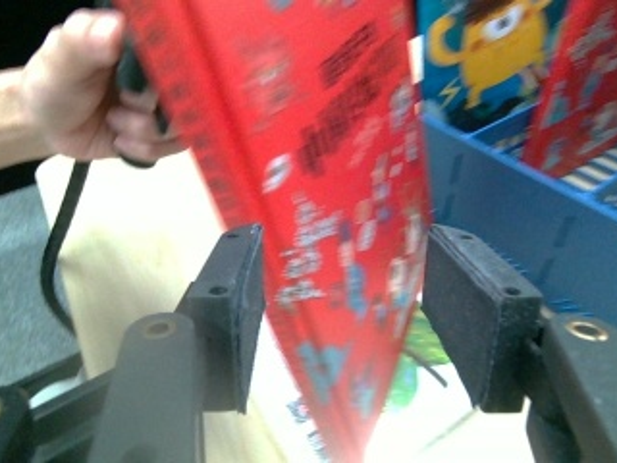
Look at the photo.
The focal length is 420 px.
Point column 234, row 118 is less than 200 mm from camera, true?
yes

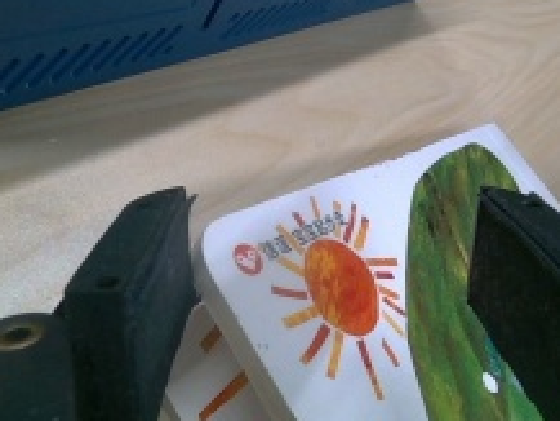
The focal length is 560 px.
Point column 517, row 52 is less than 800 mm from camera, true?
yes

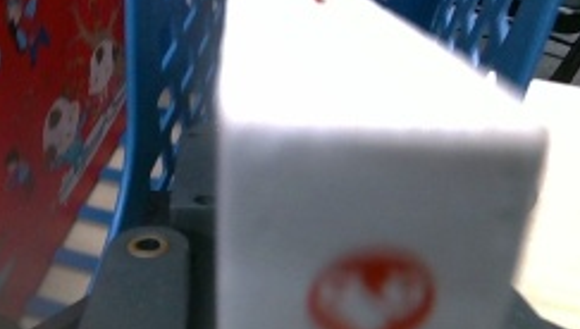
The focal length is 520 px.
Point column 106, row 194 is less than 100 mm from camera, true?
no

